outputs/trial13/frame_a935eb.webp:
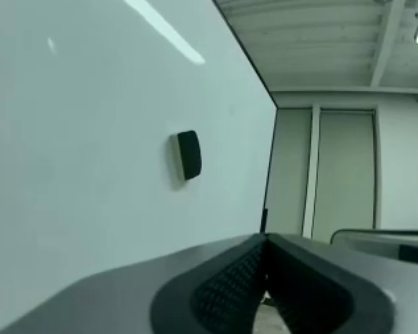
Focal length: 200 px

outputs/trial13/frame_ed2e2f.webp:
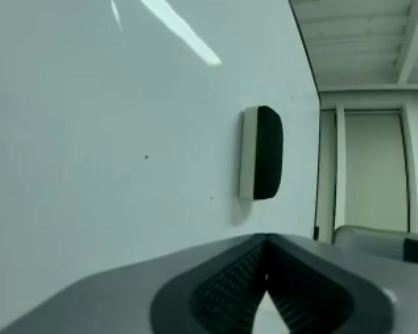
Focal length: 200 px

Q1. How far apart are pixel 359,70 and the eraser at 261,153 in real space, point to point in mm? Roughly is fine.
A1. ~2176 mm.

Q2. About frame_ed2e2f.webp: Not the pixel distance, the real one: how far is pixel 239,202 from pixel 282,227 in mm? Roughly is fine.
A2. ~185 mm.

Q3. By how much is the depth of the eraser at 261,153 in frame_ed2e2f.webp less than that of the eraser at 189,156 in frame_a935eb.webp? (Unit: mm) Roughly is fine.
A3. 218 mm.

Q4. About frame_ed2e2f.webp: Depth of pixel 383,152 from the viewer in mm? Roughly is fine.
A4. ~1459 mm.

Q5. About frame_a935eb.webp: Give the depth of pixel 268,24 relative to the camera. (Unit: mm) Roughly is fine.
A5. ~1498 mm.

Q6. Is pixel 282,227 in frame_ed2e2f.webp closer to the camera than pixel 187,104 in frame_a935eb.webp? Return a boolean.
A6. True

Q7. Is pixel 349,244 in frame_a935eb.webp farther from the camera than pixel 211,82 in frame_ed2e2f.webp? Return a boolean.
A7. False

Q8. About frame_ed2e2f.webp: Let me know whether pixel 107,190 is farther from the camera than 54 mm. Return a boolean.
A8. True

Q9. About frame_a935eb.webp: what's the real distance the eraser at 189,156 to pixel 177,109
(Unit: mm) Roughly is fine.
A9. ~103 mm.

